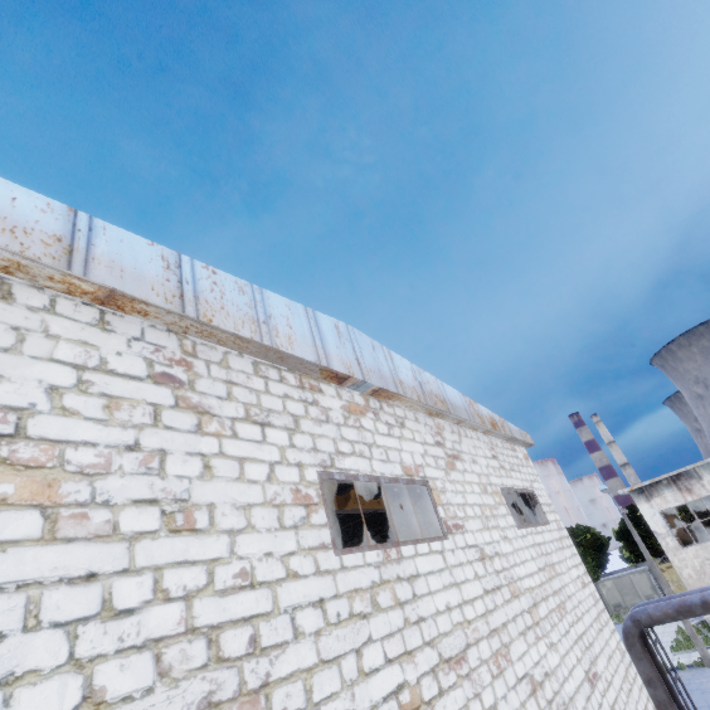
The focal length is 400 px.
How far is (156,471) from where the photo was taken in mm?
3584

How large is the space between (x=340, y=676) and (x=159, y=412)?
3.11m

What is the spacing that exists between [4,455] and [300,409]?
10.5 feet

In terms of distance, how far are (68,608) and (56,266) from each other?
8.96 ft

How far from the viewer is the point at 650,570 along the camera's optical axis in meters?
43.7

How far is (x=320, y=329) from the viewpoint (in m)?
6.60

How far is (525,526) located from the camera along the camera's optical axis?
31.9 feet

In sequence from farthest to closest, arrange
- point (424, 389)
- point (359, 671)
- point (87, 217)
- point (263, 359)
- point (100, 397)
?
point (424, 389)
point (263, 359)
point (87, 217)
point (359, 671)
point (100, 397)

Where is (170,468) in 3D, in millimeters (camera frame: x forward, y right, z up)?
(3690, -1676, -1053)

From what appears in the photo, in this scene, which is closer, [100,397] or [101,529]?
[101,529]

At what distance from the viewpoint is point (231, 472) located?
4148mm

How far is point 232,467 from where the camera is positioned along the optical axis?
420 cm

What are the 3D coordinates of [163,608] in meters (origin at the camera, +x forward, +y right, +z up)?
(3.02, -1.45, -1.93)

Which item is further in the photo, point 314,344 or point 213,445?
point 314,344

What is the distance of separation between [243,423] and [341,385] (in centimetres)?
233

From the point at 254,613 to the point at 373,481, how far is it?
2.75 meters

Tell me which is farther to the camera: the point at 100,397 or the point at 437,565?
the point at 437,565

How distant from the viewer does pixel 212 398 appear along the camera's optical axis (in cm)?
451

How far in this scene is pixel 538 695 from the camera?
6.08m

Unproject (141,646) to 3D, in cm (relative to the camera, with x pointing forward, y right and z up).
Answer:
(279, -150, -206)

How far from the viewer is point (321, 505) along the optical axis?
15.9 ft

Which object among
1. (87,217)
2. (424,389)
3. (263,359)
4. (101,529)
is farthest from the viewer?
(424,389)

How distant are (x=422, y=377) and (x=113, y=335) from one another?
6.28 metres
